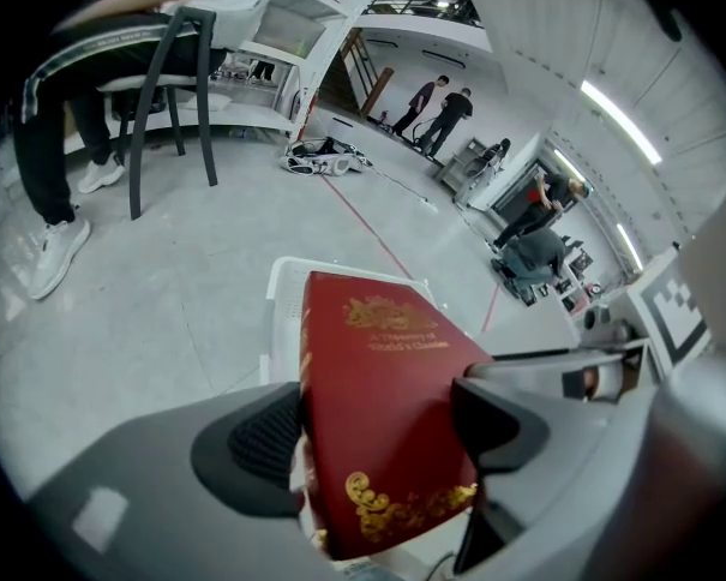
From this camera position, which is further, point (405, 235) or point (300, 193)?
point (405, 235)

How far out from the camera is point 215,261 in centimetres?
43.8

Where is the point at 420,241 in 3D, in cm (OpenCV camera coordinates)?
(35.3, -30.2, 106.4)

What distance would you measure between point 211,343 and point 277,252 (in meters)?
0.330

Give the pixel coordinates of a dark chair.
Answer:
[173, 120]

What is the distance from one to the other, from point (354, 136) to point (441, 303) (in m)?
2.122

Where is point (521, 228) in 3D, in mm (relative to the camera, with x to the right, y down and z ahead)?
(2117, -850, 1866)

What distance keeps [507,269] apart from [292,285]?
215.6 centimetres

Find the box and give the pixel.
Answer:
(389, 406)

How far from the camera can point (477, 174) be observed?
238.2cm

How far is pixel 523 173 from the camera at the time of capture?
377.1 cm

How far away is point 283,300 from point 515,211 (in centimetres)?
730.9

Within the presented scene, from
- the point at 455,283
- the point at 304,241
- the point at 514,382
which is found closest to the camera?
the point at 514,382

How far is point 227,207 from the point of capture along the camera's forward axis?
0.556 metres

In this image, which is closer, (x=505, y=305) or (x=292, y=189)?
(x=292, y=189)

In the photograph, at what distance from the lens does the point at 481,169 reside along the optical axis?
2.315 m

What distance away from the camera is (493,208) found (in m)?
4.947

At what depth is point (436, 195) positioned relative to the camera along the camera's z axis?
7.508 ft

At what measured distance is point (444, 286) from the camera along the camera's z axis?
90.2cm
